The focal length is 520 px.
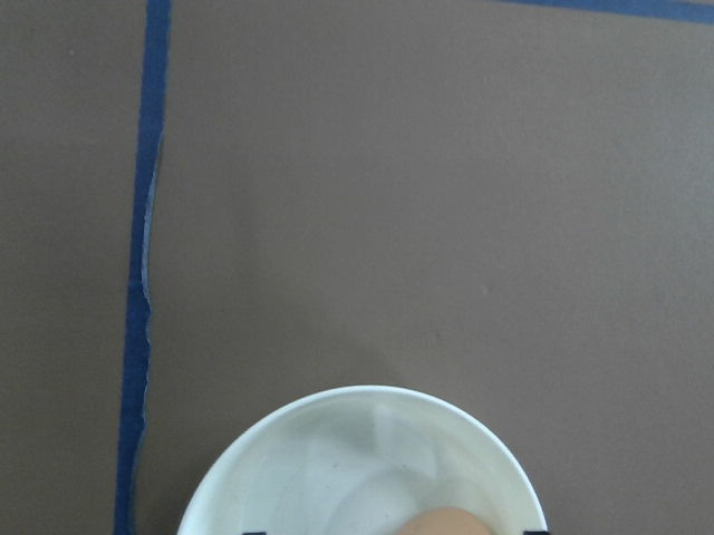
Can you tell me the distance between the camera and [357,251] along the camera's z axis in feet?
0.704

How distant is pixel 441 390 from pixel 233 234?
106 millimetres

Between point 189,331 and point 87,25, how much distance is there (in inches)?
5.11

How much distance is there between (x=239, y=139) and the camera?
0.694ft

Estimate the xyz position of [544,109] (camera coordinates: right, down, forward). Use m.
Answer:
(0.082, -0.071, 0.228)

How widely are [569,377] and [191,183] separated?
0.582ft

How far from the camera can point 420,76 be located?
0.729ft

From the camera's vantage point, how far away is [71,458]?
196 millimetres

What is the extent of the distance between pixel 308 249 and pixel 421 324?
56 mm

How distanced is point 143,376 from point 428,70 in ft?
0.564

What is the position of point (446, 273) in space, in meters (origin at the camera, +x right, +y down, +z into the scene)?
(0.038, 0.001, 0.219)

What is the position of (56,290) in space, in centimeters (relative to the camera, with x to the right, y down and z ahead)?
(-11.6, 0.8, 19.9)

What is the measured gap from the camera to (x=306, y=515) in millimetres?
203

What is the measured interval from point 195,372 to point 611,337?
0.176 m

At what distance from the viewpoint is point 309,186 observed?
21.4cm

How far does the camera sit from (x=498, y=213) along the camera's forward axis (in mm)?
223

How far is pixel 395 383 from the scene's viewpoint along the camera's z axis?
0.213 meters

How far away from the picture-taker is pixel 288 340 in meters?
0.209

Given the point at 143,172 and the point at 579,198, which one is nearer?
the point at 143,172

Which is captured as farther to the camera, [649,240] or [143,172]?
[649,240]
